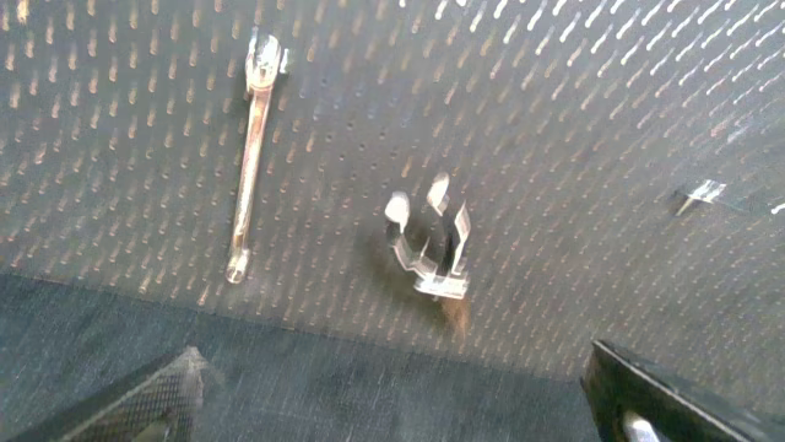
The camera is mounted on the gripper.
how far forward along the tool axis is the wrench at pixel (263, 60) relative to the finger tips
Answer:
Approximately 22 centimetres
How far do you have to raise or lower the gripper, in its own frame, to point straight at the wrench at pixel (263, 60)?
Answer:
Up: 5 centimetres
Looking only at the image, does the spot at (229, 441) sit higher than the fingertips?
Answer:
No
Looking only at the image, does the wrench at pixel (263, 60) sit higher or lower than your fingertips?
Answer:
Higher
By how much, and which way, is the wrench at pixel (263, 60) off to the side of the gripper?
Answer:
Left: 10 centimetres
